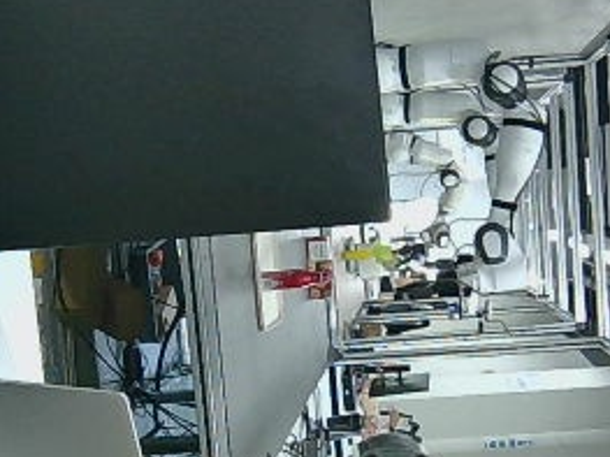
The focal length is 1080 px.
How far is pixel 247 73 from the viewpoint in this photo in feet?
2.226

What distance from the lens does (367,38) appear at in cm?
66.2

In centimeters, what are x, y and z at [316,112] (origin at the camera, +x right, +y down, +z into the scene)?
(0.7, -7.1, 68.4)

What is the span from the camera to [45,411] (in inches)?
31.48

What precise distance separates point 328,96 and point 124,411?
27.5 centimetres

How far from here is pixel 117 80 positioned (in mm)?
695

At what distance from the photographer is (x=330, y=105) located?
68.1cm

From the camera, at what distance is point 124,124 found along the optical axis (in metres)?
0.707

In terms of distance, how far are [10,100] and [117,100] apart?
73 millimetres

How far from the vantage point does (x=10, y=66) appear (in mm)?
704

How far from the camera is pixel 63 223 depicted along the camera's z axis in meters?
0.756

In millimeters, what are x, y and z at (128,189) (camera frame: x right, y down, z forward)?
(-118, -26, 731)

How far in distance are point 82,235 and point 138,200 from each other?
1.97 inches

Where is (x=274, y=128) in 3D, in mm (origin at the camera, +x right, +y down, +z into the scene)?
(-19, -62, 693)

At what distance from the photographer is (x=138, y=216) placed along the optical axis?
742 millimetres
